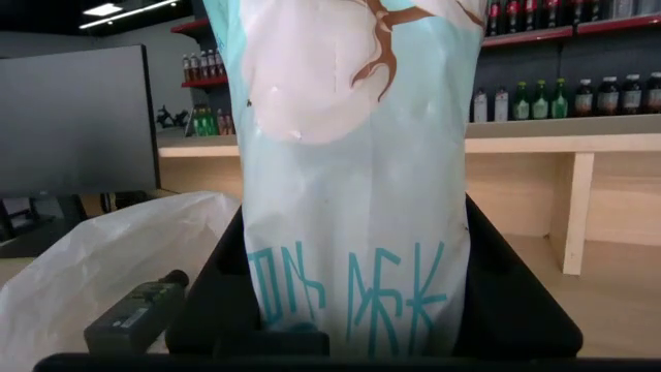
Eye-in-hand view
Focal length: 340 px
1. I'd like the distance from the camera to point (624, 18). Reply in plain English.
Point (624, 18) has a depth from the camera of 1366 mm.
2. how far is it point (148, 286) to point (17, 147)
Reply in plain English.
Measured point to point, point (148, 286) and point (17, 147) are 618 mm apart.
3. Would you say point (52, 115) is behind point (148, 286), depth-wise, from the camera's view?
yes
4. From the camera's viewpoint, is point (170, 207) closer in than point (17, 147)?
yes
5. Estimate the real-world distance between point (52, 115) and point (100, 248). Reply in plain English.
The distance of point (52, 115) from point (100, 248) is about 515 mm.
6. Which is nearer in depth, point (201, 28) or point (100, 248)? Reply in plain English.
In the depth comparison of point (201, 28) and point (100, 248), the closer one is point (100, 248).
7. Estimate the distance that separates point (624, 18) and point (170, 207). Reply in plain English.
Between point (624, 18) and point (170, 207), the distance is 1830 mm.
